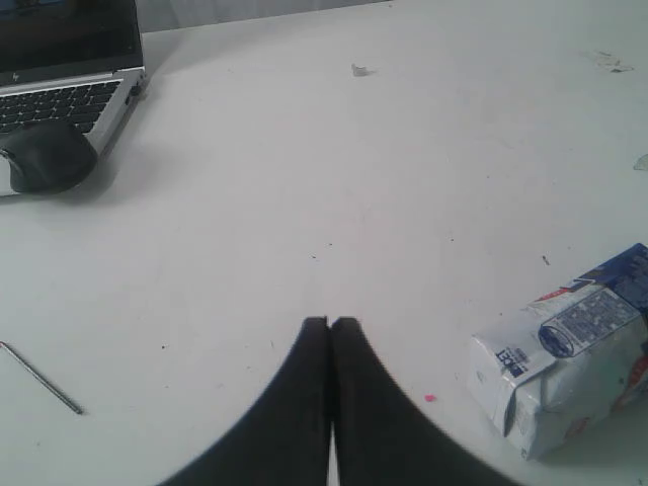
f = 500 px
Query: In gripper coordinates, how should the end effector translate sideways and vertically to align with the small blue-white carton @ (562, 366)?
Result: right 89 millimeters, down 46 millimeters
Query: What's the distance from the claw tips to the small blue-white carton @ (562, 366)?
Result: approx 115 millimeters
